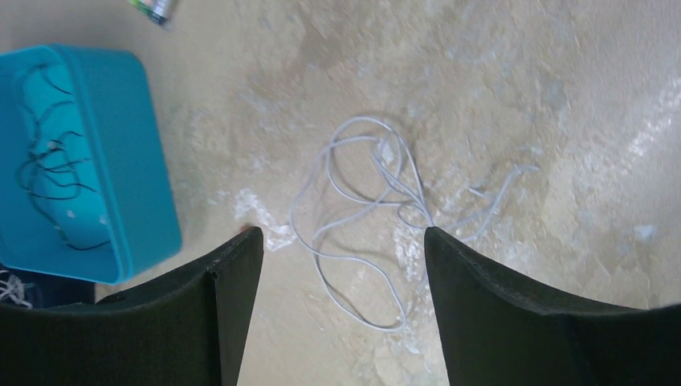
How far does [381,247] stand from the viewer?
0.247 m

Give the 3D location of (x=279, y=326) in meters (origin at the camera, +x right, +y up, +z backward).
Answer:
(-0.059, -0.111, -0.304)

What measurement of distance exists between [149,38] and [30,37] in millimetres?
150

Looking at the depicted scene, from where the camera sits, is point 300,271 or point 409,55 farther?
point 300,271

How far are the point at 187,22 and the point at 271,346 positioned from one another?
27.5 cm

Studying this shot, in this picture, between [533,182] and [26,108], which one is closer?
[533,182]

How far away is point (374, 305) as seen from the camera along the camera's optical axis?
0.863 feet

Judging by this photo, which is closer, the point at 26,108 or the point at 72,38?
the point at 72,38

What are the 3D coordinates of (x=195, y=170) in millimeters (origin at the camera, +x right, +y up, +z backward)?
(-127, 24, -291)

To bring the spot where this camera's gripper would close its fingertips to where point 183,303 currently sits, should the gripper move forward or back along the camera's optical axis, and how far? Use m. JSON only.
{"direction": "back", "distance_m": 0.072}

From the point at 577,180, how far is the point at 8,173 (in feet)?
1.601

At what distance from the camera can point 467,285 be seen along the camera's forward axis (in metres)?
0.098

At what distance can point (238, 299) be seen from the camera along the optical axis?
4.52 inches

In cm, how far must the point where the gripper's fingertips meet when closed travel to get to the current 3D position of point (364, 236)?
10.2

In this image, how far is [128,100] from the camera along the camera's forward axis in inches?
10.52

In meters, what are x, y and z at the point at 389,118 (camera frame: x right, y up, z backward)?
(0.027, 0.051, -0.220)

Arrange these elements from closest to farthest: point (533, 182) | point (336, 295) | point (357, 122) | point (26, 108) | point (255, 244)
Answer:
point (255, 244) → point (533, 182) → point (357, 122) → point (336, 295) → point (26, 108)

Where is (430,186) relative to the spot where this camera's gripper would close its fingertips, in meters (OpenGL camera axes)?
(0.054, 0.023, -0.073)

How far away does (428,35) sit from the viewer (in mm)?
199

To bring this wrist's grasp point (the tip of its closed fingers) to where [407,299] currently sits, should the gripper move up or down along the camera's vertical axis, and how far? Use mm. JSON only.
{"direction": "down", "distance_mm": 57}

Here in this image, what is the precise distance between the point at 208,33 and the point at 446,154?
0.190m

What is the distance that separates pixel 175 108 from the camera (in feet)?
0.920

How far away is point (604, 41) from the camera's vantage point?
171 millimetres

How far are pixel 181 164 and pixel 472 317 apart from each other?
27.3cm

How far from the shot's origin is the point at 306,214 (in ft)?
0.862

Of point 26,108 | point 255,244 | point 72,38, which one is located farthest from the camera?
point 26,108

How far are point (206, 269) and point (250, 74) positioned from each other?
188 mm
